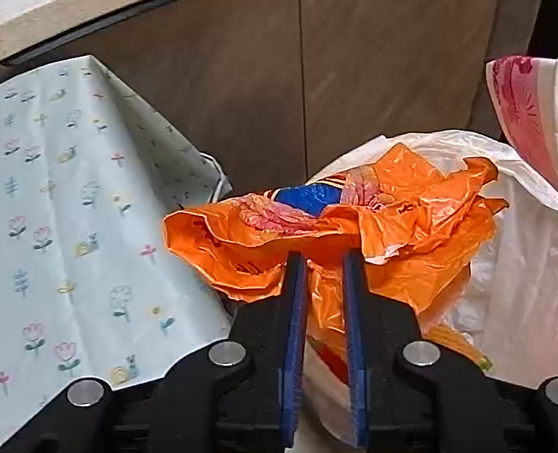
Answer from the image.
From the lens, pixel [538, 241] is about 359 mm away.
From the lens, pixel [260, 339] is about 91 mm away.
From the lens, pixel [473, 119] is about 1115 mm away.
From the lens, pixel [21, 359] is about 260 mm away.
